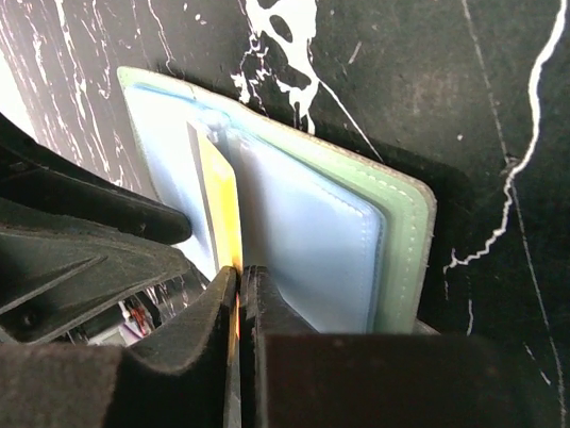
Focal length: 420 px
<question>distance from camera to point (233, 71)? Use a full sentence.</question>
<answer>Measured from the camera, point (233, 71) is 13 centimetres away.</answer>
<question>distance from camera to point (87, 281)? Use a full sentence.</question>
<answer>Measured from the camera, point (87, 281) is 17 centimetres away.</answer>
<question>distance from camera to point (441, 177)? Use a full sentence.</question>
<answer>Measured from the camera, point (441, 177) is 9 centimetres away.</answer>
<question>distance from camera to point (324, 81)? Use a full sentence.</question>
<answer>Measured from the camera, point (324, 81) is 10 centimetres away.</answer>
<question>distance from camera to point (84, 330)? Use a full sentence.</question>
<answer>Measured from the camera, point (84, 330) is 43 centimetres away.</answer>
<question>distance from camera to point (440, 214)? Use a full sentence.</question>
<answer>Measured from the camera, point (440, 214) is 9 centimetres away.</answer>
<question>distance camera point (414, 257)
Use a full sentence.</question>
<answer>Measured from the camera, point (414, 257) is 9 centimetres away.</answer>
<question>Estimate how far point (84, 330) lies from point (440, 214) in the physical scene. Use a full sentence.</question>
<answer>The actual distance between point (440, 214) and point (84, 330) is close to 44 centimetres.</answer>
